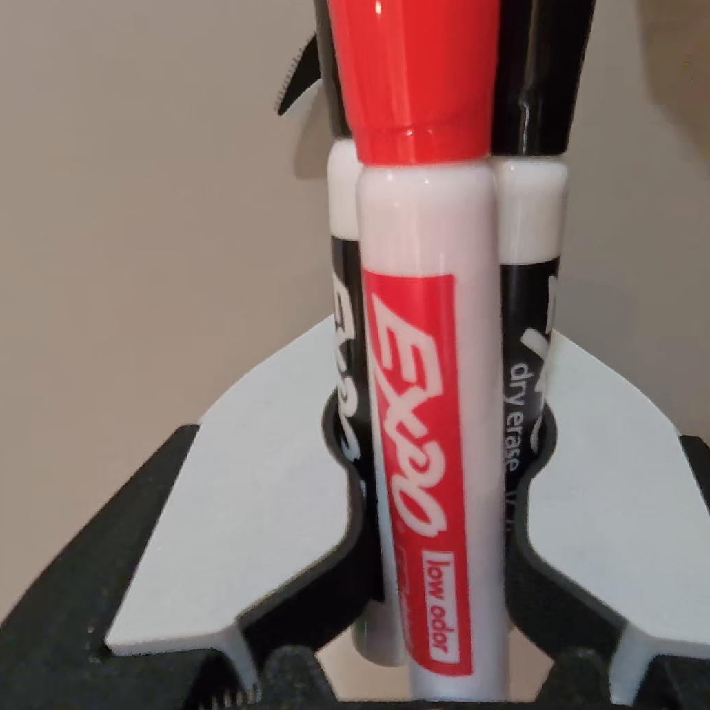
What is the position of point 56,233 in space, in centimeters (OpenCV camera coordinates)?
(-8.3, -3.5, 18.0)

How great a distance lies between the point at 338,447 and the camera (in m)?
0.10

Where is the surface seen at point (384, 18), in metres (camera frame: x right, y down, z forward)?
(0.004, -0.032, 0.054)

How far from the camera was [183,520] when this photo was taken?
8.1 centimetres

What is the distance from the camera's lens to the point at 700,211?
5.74 inches

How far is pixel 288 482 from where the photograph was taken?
86 millimetres

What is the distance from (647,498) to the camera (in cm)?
7.4

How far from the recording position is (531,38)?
2.52 inches

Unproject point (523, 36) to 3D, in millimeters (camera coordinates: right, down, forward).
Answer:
(21, -38, 64)

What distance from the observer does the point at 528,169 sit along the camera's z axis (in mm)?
69

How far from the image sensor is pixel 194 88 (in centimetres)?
16.3

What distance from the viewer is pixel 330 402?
0.10 m
